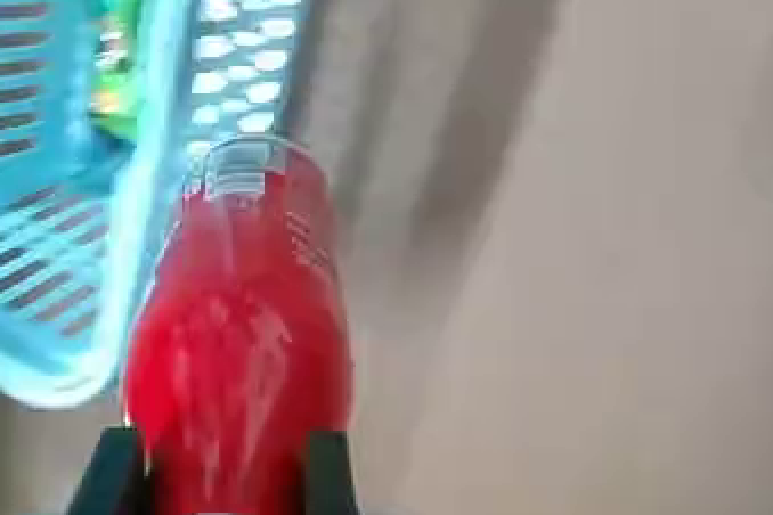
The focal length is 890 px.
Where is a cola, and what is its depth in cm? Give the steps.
Position in the image: (236, 363)
Endpoints: (126, 419), (347, 422)
Apparent size = √((347 − 126)² + (422 − 419)²) = 221 px
Actual size ≈ 4.4 cm
Depth = focal length × actual size ÷ apparent size = 890 × 4.4 ÷ 221 = 17.7 cm
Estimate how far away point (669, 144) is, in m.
0.440
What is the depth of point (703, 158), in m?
0.434
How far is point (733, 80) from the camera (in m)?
0.420
